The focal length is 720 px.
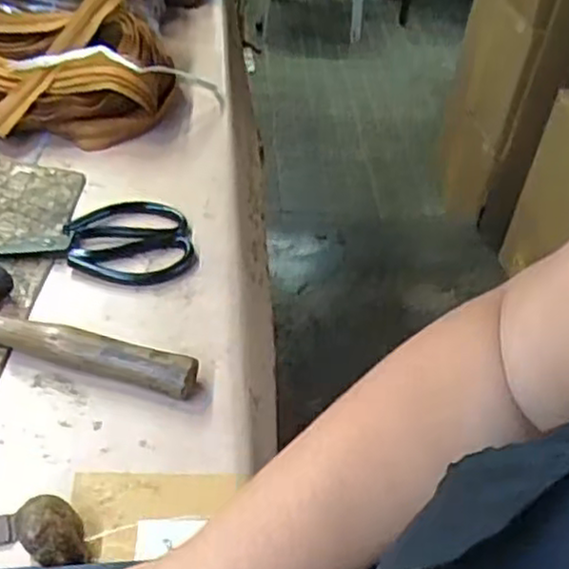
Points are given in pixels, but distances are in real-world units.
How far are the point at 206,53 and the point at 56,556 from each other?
729mm

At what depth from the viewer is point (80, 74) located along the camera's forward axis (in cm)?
72.5

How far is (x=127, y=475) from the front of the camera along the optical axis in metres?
0.465

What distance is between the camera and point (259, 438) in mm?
505

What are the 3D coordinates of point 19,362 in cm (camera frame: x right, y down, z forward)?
(-20.2, 6.0, 52.7)

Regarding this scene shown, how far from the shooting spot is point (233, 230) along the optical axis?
68.6 cm

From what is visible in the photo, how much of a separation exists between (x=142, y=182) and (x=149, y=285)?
0.146m

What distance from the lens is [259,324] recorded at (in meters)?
0.606

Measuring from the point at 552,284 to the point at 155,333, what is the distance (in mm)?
321

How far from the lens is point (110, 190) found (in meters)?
0.692

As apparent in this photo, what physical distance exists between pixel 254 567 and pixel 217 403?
0.693ft

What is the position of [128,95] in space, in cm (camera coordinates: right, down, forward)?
(-15.7, -18.4, 72.6)

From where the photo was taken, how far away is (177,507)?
0.450 m

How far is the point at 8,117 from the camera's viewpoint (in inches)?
28.27

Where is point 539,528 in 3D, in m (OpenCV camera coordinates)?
(0.071, 0.069, 0.199)

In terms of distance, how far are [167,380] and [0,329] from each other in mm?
135

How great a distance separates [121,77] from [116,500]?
439 mm

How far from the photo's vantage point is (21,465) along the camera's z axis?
0.462 m
